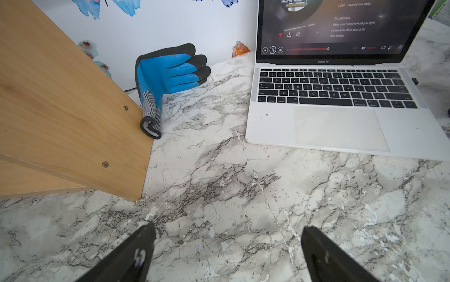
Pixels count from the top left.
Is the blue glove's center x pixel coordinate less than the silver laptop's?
Yes.
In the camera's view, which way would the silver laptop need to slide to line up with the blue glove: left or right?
Left.
